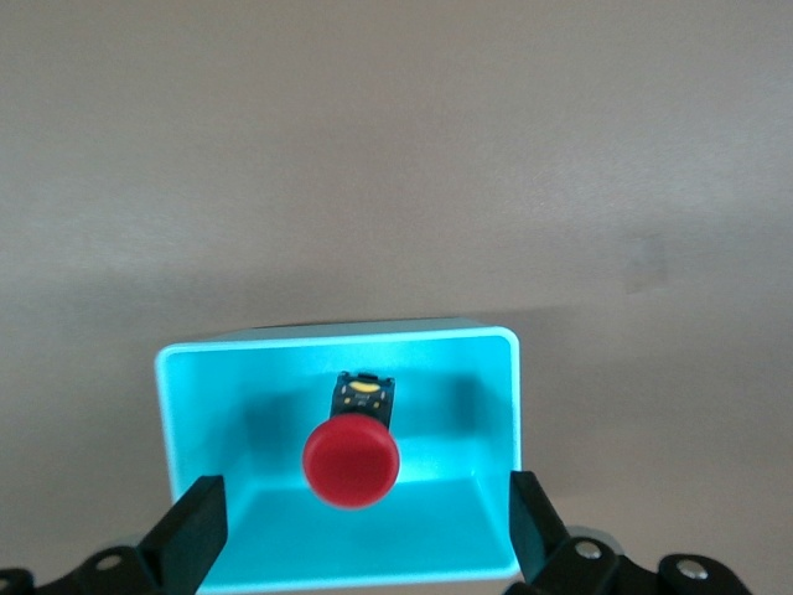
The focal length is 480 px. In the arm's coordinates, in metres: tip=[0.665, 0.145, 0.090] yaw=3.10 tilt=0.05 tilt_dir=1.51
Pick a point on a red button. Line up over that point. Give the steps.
Red button: at (352, 461)
Where the gripper would land: (373, 460)
Offset right in the image ≈ -0.007 m
Offset up in the image ≈ 0.000 m
Image right, in the arm's axes = (cos(yaw), sin(yaw)) = (cos(3.10), sin(3.10)) = (-0.999, 0.042)
Image up, in the arm's axes = (-sin(yaw), cos(yaw)) = (-0.042, -0.999)
Move = offset right × image right + offset up × image up = -0.007 × (-0.999, 0.042) + 0.000 × (-0.042, -0.999) = (0.007, 0.000) m
Target = tip + move = (0.665, 0.145) + (0.007, 0.000) = (0.672, 0.145) m
Length of the move = √(0.007² + 0.000²) = 0.007 m
Lined up to begin with (within 0.02 m)? 0.007 < 0.02, so yes
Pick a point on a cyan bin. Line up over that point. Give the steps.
Cyan bin: at (336, 339)
Where the gripper would land: (373, 460)
Offset right in the image ≈ -0.013 m
Offset up in the image ≈ 0.046 m
Image right, in the arm's axes = (cos(yaw), sin(yaw)) = (cos(3.10), sin(3.10)) = (-0.999, 0.042)
Image up, in the arm's axes = (-sin(yaw), cos(yaw)) = (-0.042, -0.999)
Move = offset right × image right + offset up × image up = -0.013 × (-0.999, 0.042) + 0.046 × (-0.042, -0.999) = (0.011, -0.046) m
Target = tip + move = (0.665, 0.145) + (0.011, -0.046) = (0.676, 0.099) m
Length of the move = √(0.011² + (-0.046)²) = 0.047 m
Lined up to begin with (within 0.02 m)? 0.047 ≥ 0.02, so no
